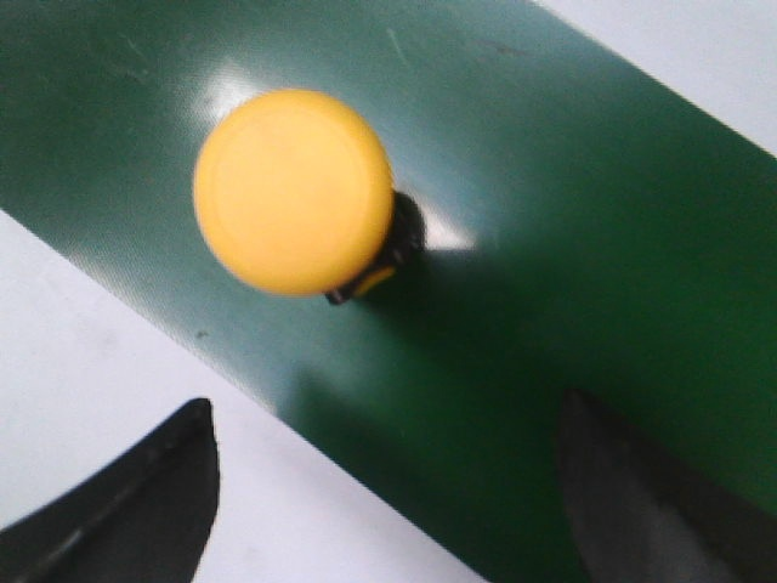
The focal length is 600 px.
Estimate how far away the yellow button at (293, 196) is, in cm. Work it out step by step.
True size: about 3.2 cm
Edges: (293, 90), (293, 294)
Size in the image = 294 - 90 = 204 px
Depth = focal length * true size / size in the image = 600 * 3.2 / 204 = 9.4 cm
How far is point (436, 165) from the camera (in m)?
0.180
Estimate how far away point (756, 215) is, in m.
0.173
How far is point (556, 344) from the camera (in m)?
0.178
